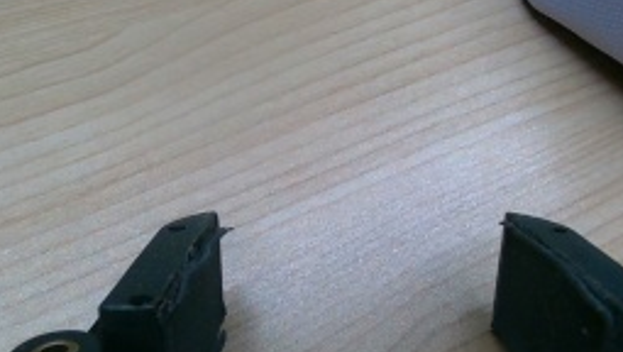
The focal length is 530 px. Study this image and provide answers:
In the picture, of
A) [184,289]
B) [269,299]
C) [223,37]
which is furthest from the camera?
[223,37]

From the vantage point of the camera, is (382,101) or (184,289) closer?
(184,289)

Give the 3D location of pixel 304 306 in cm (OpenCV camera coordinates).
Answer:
(-0.1, 2.7, 10.8)

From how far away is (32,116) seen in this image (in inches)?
5.43

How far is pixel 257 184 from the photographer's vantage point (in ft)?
0.413

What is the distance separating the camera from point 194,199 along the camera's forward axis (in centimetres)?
12.3

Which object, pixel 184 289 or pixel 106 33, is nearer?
pixel 184 289

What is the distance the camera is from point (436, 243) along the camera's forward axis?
0.384 ft

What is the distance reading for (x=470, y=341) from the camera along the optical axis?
104 millimetres

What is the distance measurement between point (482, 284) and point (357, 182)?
0.120 ft

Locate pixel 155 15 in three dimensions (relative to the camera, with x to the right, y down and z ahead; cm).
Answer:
(-4.6, -4.7, 16.1)

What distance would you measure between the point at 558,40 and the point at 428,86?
0.142 feet

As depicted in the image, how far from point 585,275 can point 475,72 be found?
89mm

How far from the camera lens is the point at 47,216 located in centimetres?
12.1

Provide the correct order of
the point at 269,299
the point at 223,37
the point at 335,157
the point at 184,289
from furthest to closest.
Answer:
the point at 223,37 > the point at 335,157 > the point at 269,299 > the point at 184,289

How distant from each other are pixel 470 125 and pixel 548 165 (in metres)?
0.021

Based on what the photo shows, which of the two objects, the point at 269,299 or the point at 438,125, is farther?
the point at 438,125

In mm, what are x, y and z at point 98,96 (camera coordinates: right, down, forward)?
(-56, -21, 142)

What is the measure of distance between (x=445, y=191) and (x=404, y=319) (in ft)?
0.110

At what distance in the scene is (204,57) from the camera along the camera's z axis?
151mm

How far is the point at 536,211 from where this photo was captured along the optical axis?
12.2 cm

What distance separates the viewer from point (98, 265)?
0.114 m
